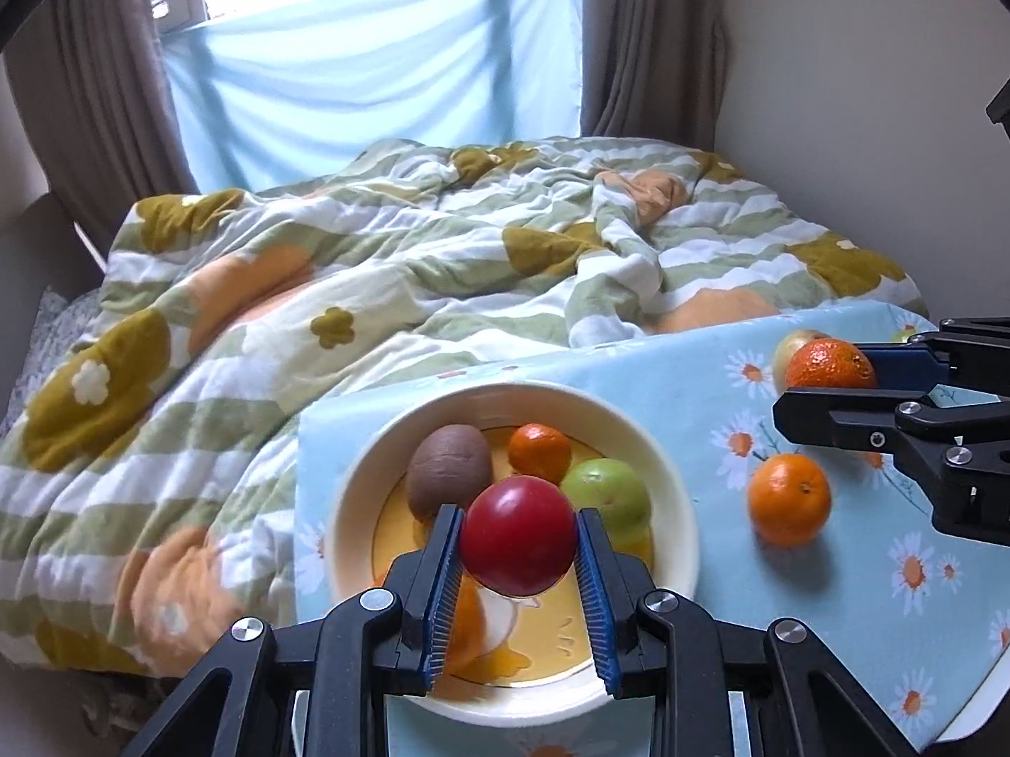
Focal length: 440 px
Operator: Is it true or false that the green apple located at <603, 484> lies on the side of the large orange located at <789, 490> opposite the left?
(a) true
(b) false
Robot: (b)
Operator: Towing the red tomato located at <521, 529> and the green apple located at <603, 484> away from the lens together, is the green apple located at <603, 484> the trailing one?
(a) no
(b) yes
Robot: (a)
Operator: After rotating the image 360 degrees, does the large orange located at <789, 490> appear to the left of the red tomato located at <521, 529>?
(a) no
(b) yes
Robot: (a)
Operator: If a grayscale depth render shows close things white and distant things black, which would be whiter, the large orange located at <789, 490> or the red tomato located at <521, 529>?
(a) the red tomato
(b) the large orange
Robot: (a)
